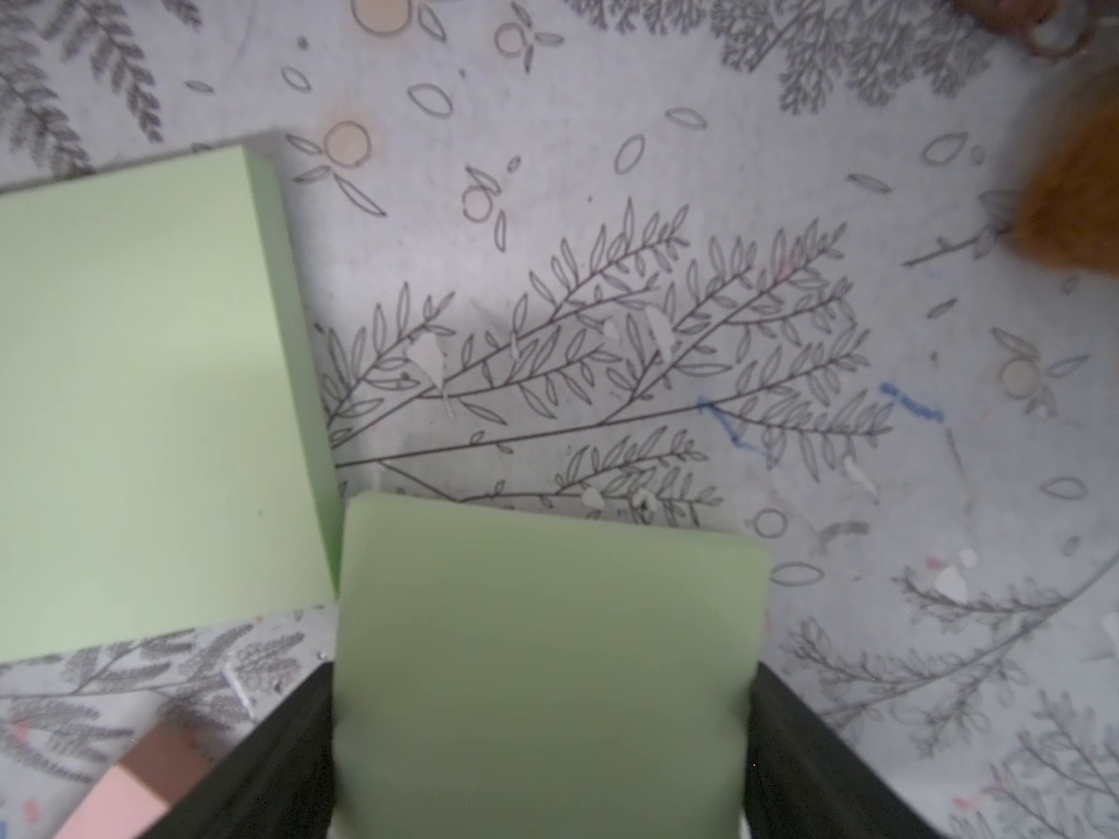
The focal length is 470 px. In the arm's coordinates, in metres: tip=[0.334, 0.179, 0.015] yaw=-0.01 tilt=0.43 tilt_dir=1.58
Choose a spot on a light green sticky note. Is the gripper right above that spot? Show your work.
Light green sticky note: at (106, 459)
Where the gripper would land: (543, 679)
Gap right in the picture ≈ -0.083 m
Gap up in the picture ≈ 0.042 m
Picture right, in the arm's axes = (cos(yaw), sin(yaw)) = (cos(-0.01), sin(-0.01)) = (1.000, -0.010)
Picture up, in the arm's axes = (-sin(yaw), cos(yaw)) = (0.010, 1.000)
Move = gap right × picture right + gap up × picture up = -0.083 × (1.000, -0.010) + 0.042 × (0.010, 1.000) = (-0.083, 0.043) m
Target = tip + move = (0.334, 0.179) + (-0.083, 0.043) = (0.251, 0.222) m
Distance to move = √((-0.083)² + 0.043²) = 0.093 m
Lined up (within 0.02 m)? 0.093 ≥ 0.02, so no
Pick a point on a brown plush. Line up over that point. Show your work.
Brown plush: at (1099, 194)
Where the gripper would land: (543, 679)
Gap right in the picture ≈ 0.092 m
Gap up in the picture ≈ 0.087 m
Picture right, in the arm's axes = (cos(yaw), sin(yaw)) = (cos(-0.01), sin(-0.01)) = (1.000, -0.010)
Picture up, in the arm's axes = (-sin(yaw), cos(yaw)) = (0.010, 1.000)
Move = gap right × picture right + gap up × picture up = 0.092 × (1.000, -0.010) + 0.087 × (0.010, 1.000) = (0.093, 0.086) m
Target = tip + move = (0.334, 0.179) + (0.093, 0.086) = (0.427, 0.265) m
Distance to move = √(0.093² + 0.086²) = 0.127 m
Lined up before moving (within 0.02 m)? 0.127 ≥ 0.02, so no
